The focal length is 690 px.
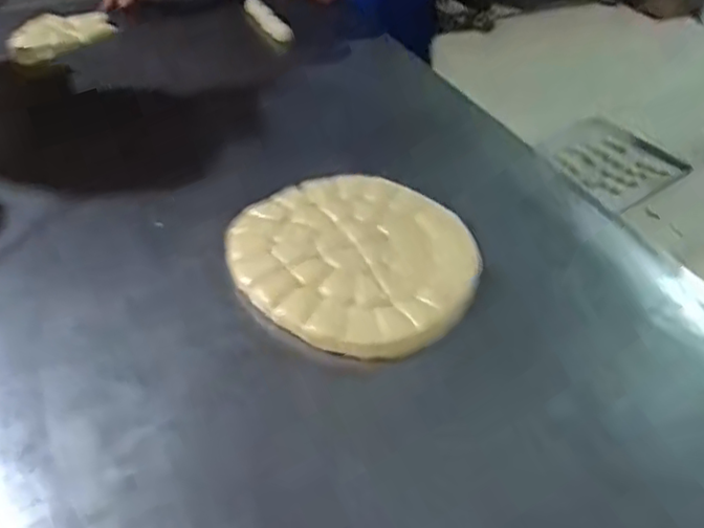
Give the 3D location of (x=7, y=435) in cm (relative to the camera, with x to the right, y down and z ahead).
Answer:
(-33.5, 16.7, 66.7)

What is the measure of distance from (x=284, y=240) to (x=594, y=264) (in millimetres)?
412

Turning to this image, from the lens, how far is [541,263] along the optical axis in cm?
94.0

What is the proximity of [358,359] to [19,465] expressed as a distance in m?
0.348

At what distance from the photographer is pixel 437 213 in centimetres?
93.6

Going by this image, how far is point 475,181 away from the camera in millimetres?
994

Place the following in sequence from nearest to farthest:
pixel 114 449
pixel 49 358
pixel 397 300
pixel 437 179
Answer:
pixel 114 449
pixel 49 358
pixel 397 300
pixel 437 179

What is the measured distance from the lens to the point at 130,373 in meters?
0.720

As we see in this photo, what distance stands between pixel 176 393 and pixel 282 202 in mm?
315

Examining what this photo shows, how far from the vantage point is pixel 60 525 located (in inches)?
23.31

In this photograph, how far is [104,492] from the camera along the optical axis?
61.5cm

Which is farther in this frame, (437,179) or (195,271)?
(437,179)

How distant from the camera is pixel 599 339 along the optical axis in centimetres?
89.2

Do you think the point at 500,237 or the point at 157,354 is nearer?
the point at 157,354

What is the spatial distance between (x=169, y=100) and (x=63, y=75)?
0.187 m

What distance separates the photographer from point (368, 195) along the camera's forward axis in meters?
0.952

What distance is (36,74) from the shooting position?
1.245 metres

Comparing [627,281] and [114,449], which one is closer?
[114,449]

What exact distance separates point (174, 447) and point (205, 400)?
6.0cm

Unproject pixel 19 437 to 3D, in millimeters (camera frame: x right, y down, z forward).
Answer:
(-322, 168, 665)

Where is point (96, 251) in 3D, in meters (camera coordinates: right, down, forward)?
(-0.310, -0.015, 0.834)

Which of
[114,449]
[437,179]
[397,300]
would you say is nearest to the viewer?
[114,449]

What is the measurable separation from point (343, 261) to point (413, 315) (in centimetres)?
11.1
